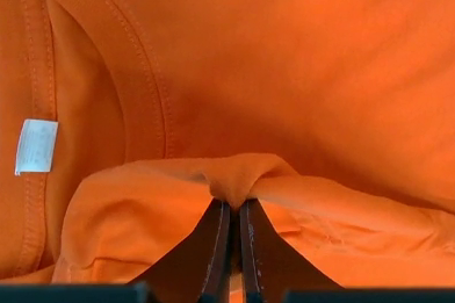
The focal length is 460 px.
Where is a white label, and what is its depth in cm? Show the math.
Location: (36, 143)
Edges: (31, 172), (40, 120)
Size in pixels = √((40 - 31)² + (172 - 120)²) = 53 px
Real size ≈ 2.6 cm
Depth = focal length × real size / size in pixels = 460 × 2.6 / 53 = 22.6 cm
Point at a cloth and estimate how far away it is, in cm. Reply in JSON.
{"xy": [363, 50], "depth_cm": 23.4}
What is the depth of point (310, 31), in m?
0.228
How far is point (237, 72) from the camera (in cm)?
23.0
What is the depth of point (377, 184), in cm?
25.8
